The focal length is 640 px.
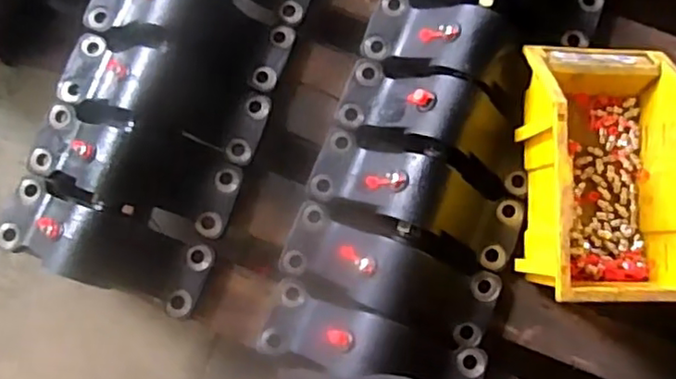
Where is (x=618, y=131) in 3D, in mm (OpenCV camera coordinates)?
(297, -61, 678)

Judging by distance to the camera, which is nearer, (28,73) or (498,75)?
(498,75)

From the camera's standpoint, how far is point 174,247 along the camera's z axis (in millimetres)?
670

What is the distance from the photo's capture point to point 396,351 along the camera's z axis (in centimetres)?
59.5

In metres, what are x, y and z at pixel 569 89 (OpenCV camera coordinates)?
(0.236, -0.102, 0.650)

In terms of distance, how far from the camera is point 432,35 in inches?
25.55

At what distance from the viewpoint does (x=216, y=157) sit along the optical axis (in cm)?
67.8

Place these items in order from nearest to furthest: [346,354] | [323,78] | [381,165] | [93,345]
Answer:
[346,354], [381,165], [323,78], [93,345]

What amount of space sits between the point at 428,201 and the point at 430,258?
0.06 metres

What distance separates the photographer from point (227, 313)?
0.69m

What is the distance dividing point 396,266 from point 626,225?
258mm

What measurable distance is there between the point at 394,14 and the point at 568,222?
300 millimetres

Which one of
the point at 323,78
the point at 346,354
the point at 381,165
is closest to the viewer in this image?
the point at 346,354

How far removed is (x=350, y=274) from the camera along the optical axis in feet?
2.01

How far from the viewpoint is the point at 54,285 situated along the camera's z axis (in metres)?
0.83

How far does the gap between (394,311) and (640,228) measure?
0.28 meters

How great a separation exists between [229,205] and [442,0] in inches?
12.33

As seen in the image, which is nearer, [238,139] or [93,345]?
[238,139]

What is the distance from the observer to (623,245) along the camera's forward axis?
0.66 meters

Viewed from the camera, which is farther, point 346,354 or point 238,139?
point 238,139

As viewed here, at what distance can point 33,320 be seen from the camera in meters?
0.82

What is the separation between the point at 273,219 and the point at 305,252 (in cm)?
5.1

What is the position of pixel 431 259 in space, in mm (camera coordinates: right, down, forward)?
(89, 67, 615)
